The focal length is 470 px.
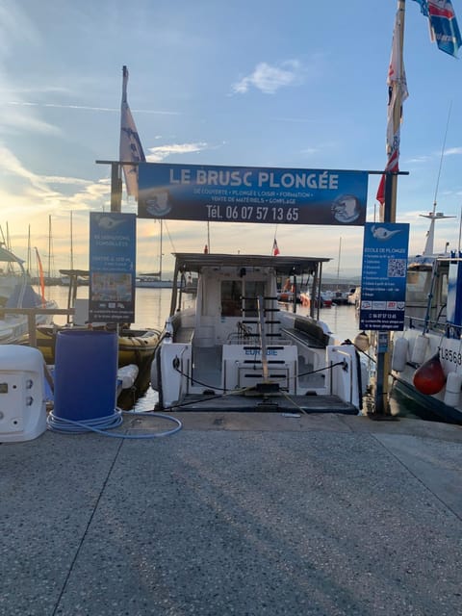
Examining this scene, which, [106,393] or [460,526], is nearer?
[460,526]

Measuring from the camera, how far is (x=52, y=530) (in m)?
3.02

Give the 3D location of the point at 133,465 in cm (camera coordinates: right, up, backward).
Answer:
(-84, -136, -409)

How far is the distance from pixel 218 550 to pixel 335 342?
6216mm

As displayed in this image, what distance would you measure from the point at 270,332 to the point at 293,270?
173 cm

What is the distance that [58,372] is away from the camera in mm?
5043

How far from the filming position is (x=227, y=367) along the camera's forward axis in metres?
7.63

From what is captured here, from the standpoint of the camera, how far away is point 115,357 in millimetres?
5266

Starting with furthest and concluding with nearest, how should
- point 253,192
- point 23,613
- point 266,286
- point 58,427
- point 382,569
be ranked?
1. point 266,286
2. point 253,192
3. point 58,427
4. point 382,569
5. point 23,613

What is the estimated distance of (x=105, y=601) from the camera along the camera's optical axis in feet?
7.82

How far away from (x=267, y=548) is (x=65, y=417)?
2.91 metres

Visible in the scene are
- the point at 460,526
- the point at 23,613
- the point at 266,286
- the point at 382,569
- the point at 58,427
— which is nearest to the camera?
the point at 23,613

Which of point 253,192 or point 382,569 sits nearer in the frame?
point 382,569

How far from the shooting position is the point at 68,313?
6.08 meters

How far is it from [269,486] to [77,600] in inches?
67.7

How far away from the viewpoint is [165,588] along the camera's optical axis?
8.14 ft

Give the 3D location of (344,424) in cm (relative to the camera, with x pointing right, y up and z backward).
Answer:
(134, -139, -561)

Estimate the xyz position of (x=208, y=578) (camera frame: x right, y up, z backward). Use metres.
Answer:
(-0.12, -1.47, -2.57)

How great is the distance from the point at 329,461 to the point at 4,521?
2.68 metres

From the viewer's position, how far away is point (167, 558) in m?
2.74

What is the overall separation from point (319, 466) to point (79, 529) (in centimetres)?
211

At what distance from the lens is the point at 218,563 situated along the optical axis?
2.71 meters

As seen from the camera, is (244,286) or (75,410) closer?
(75,410)
